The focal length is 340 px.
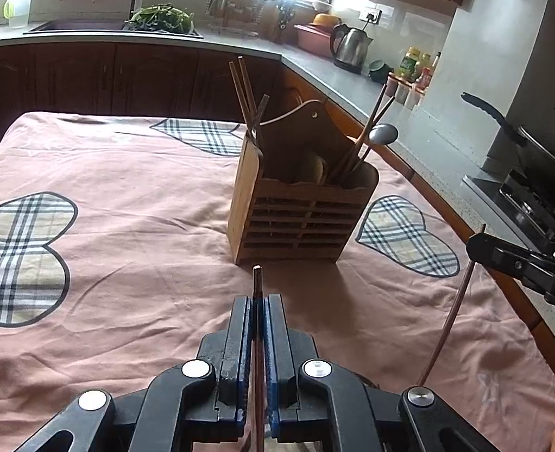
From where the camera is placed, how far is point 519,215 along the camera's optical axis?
65.2 centimetres

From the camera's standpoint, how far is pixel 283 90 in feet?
4.445

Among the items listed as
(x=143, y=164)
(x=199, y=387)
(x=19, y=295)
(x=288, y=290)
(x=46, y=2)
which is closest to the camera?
(x=199, y=387)

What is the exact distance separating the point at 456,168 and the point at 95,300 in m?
0.837

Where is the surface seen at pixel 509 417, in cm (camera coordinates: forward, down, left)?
(29.2, 23.7, -29.4)

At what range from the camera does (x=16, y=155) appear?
1.349 feet

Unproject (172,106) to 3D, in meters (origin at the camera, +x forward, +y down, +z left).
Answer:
(1.367, -0.526, 0.457)

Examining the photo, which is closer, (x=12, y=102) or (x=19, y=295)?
(x=19, y=295)

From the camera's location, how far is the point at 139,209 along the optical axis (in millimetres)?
409

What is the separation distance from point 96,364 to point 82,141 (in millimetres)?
411

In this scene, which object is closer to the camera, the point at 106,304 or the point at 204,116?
the point at 106,304

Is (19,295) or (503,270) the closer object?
(503,270)

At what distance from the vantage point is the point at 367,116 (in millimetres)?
883

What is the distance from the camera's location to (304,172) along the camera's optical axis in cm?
37.5

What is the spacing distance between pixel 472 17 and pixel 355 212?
3.145 ft

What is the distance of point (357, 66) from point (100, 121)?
1.336 meters

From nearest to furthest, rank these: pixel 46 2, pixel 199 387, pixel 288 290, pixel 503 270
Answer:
pixel 199 387, pixel 503 270, pixel 288 290, pixel 46 2

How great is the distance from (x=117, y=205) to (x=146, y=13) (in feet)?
4.477

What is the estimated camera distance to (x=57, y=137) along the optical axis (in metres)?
0.483

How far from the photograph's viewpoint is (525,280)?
0.512 feet

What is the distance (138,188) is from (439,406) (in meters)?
0.454

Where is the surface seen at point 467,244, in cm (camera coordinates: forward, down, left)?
(19.7, 1.3, -12.7)

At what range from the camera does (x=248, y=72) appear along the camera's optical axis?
1.365 m
